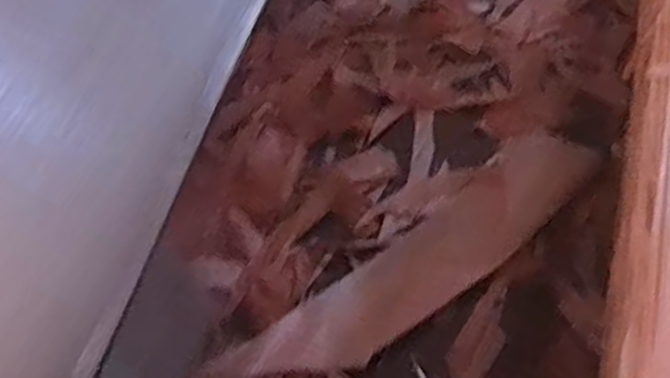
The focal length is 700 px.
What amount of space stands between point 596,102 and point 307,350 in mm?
874

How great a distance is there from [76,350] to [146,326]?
673 mm

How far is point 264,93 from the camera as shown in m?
1.667

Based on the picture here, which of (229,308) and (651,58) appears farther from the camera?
(229,308)

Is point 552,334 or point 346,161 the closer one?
point 552,334

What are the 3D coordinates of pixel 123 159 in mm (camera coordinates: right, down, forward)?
(-248, -35, 833)

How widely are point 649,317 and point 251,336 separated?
0.867 m

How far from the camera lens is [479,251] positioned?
1.512 metres

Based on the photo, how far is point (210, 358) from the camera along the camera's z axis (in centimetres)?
140.4

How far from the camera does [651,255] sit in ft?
2.584

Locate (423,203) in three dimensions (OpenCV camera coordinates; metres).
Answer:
(0.204, 0.032, 1.611)

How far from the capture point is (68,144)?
847mm

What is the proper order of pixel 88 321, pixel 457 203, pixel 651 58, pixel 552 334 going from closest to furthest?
pixel 88 321 → pixel 651 58 → pixel 552 334 → pixel 457 203

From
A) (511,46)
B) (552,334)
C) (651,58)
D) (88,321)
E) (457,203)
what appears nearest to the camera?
(88,321)

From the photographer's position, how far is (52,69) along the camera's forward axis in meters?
0.904

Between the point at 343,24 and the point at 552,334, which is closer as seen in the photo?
the point at 552,334

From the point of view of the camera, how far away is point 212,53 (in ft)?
2.986

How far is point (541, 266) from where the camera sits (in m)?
1.452

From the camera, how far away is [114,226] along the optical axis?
791 millimetres

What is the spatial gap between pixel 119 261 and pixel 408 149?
1011 mm

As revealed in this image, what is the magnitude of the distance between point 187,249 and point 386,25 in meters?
0.809

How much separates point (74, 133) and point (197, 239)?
667mm

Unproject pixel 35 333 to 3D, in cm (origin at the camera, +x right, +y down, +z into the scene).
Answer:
(-30.9, 14.9, 73.4)
